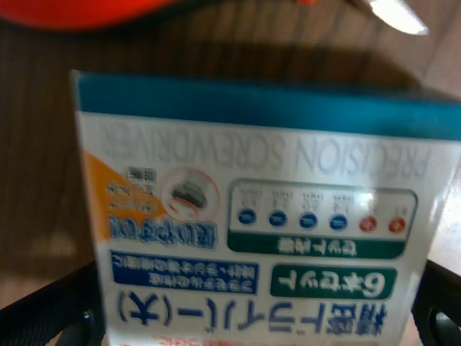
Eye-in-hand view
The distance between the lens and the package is 6.4 centimetres.
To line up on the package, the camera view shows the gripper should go up.
